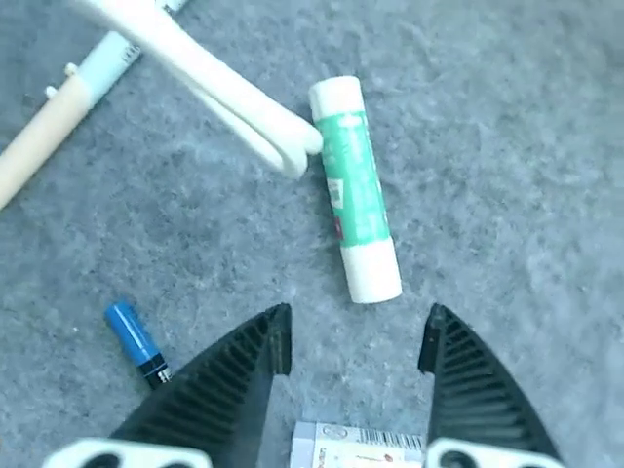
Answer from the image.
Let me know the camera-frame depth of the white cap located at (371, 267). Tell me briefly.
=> The white cap located at (371, 267) sits 0.160m from the camera.
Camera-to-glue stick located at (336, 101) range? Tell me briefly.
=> The glue stick located at (336, 101) sits 0.157m from the camera.
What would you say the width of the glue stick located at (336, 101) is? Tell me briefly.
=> Edge to edge, the glue stick located at (336, 101) spans 0.019m.
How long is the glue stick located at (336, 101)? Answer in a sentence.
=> The actual length of the glue stick located at (336, 101) is close to 0.082m.
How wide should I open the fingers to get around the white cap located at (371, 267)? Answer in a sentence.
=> To fit around the white cap located at (371, 267), the fingers should spread 0.019m.
